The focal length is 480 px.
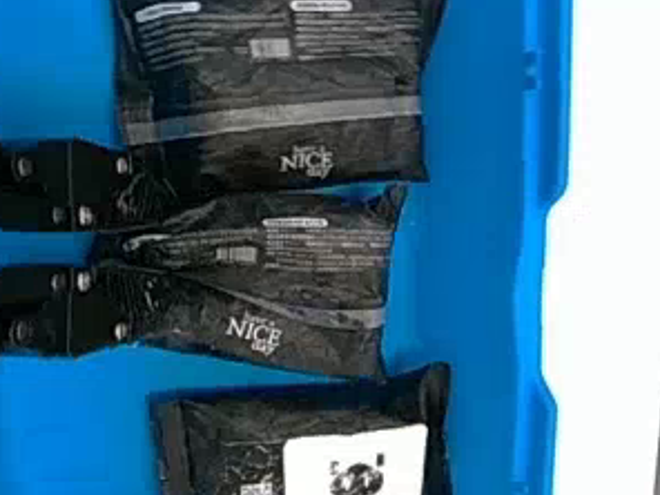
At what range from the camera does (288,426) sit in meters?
0.214

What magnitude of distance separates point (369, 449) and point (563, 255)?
16.8 cm

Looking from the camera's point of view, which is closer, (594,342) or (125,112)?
(125,112)

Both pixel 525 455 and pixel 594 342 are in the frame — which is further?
pixel 594 342

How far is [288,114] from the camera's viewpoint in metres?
0.185

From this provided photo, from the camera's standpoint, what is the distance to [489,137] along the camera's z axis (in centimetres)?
19.5

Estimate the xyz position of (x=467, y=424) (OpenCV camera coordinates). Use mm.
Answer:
(66, 86, 232)

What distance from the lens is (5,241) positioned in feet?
0.587

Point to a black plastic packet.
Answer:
[317,255]

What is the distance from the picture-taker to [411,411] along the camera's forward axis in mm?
227

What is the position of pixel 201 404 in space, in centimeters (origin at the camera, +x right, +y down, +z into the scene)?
(-5.6, 6.9, 21.1)

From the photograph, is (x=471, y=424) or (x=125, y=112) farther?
(x=471, y=424)

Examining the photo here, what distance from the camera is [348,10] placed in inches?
7.40

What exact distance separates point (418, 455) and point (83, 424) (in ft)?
0.488

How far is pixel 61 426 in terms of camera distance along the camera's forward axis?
0.652 ft

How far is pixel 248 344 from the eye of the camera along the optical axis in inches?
7.02

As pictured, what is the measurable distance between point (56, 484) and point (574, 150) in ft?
1.023

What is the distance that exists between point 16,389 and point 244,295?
0.101 meters
